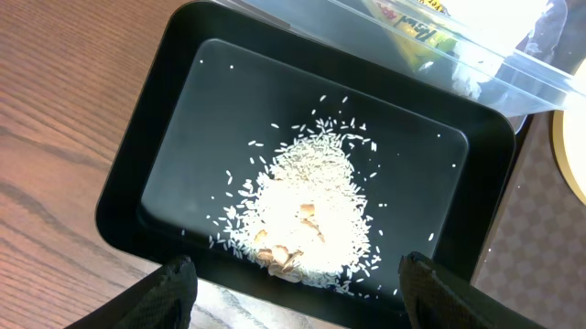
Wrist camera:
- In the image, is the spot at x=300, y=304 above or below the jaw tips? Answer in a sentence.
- In the image, the spot at x=300, y=304 is below the jaw tips.
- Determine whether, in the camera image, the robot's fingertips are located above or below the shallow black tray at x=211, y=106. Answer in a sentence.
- The robot's fingertips appear below the shallow black tray at x=211, y=106 in the camera image.
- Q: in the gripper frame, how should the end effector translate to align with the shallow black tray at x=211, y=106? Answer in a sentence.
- Correction is 0.069 metres to the left and 0.008 metres up.
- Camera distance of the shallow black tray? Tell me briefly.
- Somewhere near 0.246 metres.
